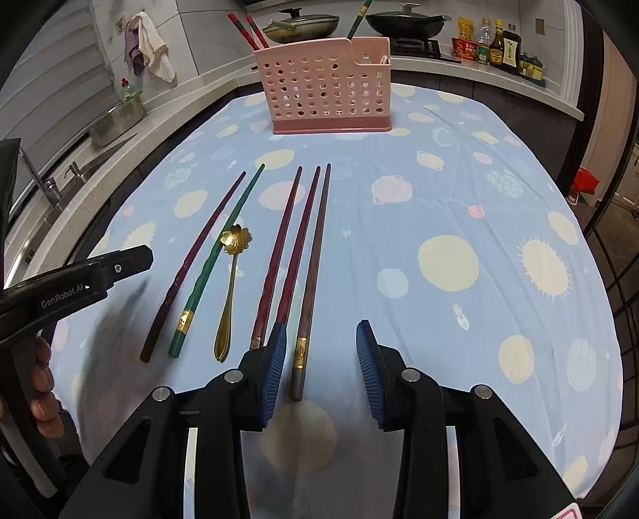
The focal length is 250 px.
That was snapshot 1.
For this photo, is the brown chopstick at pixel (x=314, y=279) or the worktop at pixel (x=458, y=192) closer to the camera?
the brown chopstick
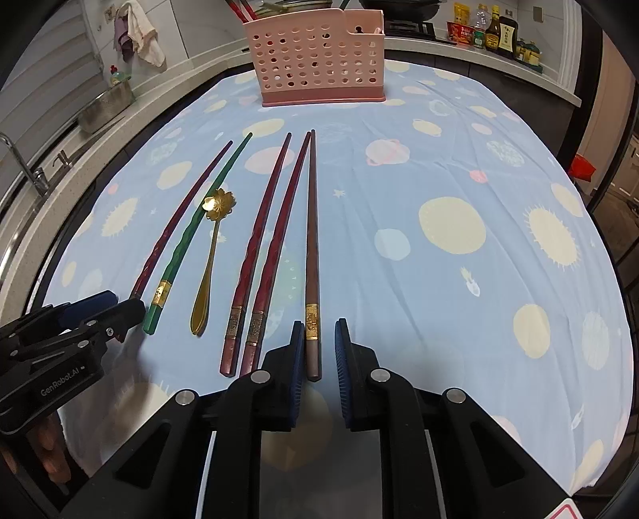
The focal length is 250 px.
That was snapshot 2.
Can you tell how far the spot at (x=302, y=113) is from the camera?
27.4 centimetres
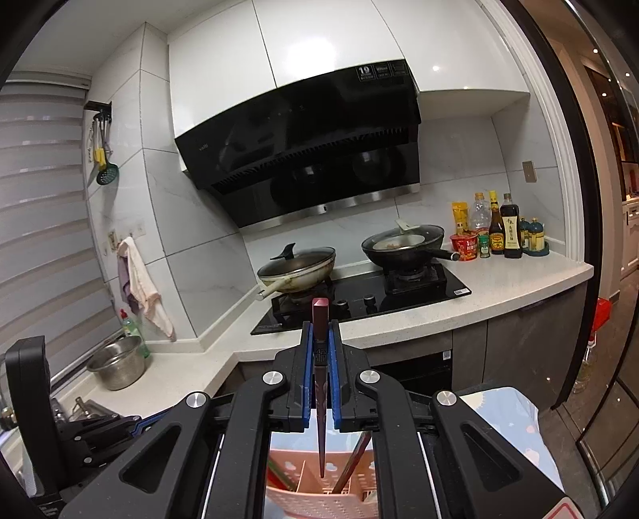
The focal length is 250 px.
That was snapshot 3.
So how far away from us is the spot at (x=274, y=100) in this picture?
68.6 centimetres
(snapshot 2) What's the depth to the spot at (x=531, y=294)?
11.8 centimetres
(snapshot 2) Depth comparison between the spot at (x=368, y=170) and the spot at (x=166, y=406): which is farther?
the spot at (x=368, y=170)
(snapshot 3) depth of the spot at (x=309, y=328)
11.8 centimetres
